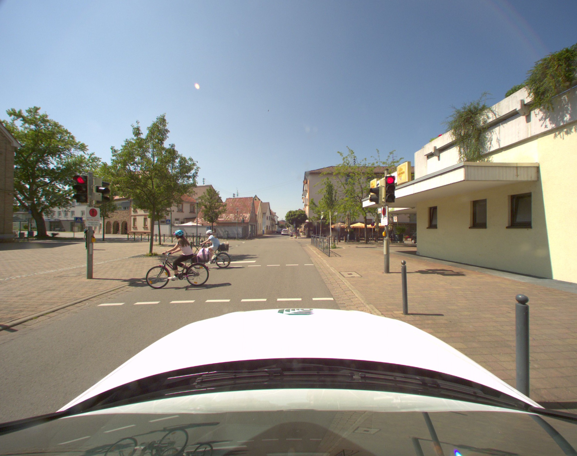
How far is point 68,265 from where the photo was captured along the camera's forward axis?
29.4 ft

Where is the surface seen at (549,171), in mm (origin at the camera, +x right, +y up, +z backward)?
(6724, 1419, -5643)

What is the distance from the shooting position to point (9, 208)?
21562 mm

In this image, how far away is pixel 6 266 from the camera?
333 inches

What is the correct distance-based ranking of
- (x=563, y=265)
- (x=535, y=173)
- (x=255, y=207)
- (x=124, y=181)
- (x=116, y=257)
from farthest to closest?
(x=255, y=207), (x=116, y=257), (x=124, y=181), (x=535, y=173), (x=563, y=265)

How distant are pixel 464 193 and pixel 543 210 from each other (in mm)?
2633

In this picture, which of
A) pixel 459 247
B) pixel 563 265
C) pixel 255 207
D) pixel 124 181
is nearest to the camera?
pixel 563 265

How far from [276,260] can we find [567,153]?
9.59 meters

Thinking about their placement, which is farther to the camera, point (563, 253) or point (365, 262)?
point (365, 262)

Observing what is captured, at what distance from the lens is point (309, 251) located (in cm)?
1449

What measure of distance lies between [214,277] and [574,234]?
907 centimetres

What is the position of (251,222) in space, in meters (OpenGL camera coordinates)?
(-7.60, 0.79, -40.26)

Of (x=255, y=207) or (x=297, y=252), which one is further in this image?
(x=255, y=207)

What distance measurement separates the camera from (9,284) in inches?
234

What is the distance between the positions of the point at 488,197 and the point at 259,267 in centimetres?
837

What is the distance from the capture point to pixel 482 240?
293 inches

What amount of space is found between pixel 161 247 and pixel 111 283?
14201 millimetres

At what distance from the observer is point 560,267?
543cm

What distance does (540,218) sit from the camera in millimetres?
5855

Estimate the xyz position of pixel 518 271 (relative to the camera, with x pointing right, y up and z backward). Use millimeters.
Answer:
(6690, -1295, -6395)

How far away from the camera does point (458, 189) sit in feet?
24.7

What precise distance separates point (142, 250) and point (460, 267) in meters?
18.9
